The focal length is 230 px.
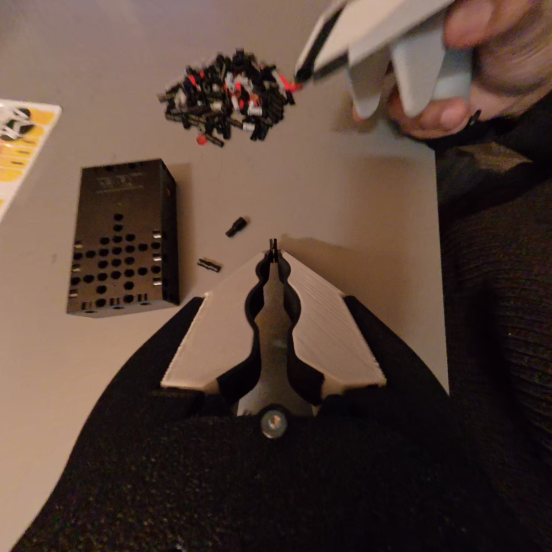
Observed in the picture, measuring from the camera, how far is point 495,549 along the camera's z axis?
37mm

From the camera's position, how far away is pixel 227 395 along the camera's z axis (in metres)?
0.069

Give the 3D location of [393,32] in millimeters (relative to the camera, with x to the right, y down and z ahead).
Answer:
(48, -100, 95)

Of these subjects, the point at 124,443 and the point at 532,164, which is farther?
the point at 532,164

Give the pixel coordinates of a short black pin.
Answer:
[272,245]

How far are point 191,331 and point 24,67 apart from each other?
347 mm

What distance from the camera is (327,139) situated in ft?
0.664

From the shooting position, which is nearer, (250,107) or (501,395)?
(501,395)

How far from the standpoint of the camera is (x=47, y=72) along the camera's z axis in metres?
0.226

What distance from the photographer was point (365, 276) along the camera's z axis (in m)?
0.166

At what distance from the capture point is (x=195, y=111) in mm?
205

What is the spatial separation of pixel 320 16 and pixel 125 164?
0.880ft

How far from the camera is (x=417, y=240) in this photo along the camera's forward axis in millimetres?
174

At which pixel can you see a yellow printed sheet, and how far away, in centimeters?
(21, 140), 20.2 centimeters

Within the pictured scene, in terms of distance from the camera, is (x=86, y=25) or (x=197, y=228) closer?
(x=197, y=228)

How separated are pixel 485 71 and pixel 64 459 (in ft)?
1.132

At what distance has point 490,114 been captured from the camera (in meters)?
0.173

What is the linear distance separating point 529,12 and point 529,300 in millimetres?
143

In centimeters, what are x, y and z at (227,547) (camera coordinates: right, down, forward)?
(-0.8, 4.3, 3.7)
